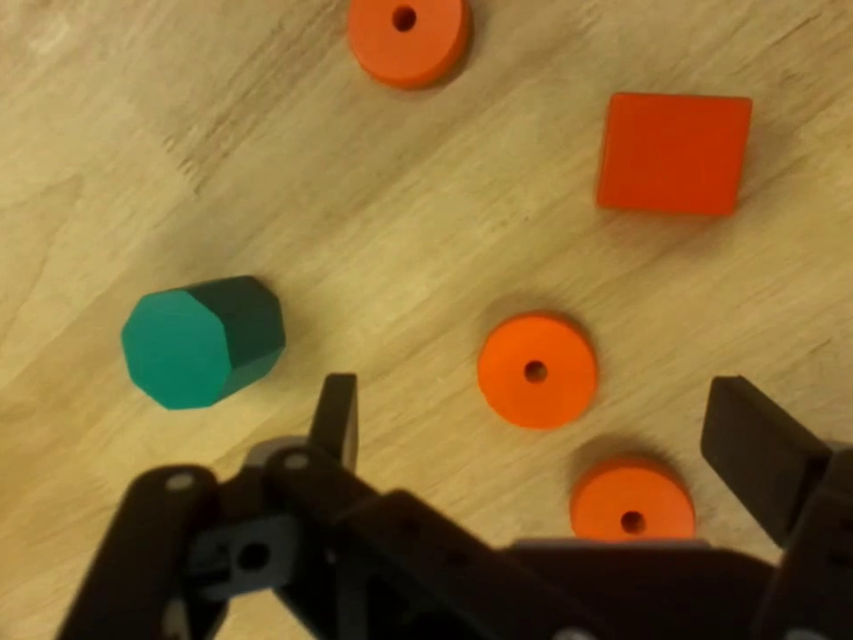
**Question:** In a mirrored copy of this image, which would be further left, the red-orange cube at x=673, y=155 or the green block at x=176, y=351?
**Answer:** the red-orange cube

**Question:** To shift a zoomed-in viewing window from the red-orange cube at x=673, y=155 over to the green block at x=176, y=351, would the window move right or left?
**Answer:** left

